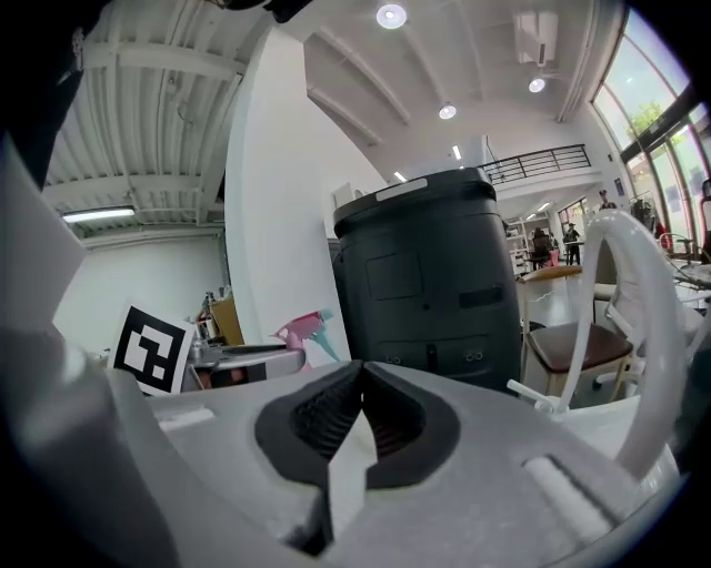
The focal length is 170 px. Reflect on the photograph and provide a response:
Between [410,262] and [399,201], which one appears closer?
[399,201]

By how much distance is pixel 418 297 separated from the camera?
440 millimetres

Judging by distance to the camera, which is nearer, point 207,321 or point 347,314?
point 347,314

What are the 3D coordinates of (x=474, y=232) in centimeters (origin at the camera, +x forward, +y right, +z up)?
(37.3, 30.2, 12.7)

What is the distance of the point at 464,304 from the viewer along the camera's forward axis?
39.2cm

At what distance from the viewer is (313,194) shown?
47.7 cm

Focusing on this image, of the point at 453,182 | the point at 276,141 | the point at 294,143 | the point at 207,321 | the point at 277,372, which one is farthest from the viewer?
the point at 207,321

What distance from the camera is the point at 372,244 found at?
0.486 metres

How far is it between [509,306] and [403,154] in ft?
21.613

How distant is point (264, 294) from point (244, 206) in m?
0.200

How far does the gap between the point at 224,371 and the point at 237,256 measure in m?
0.328

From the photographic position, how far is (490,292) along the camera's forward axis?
0.368m

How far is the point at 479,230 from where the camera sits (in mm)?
370

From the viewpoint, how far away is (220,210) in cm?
227.0

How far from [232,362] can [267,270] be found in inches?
10.12

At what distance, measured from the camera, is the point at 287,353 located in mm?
170

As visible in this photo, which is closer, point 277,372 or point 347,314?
point 277,372

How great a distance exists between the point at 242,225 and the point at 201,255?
3.728 m

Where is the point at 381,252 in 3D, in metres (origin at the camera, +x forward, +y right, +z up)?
(0.474, 0.069, 0.084)

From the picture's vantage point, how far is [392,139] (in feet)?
15.664

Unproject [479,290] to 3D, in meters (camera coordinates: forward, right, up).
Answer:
(0.377, 0.313, -0.022)

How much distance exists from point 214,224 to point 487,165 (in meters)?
7.424

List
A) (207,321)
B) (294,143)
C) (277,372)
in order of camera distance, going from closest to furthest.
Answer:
(277,372), (294,143), (207,321)
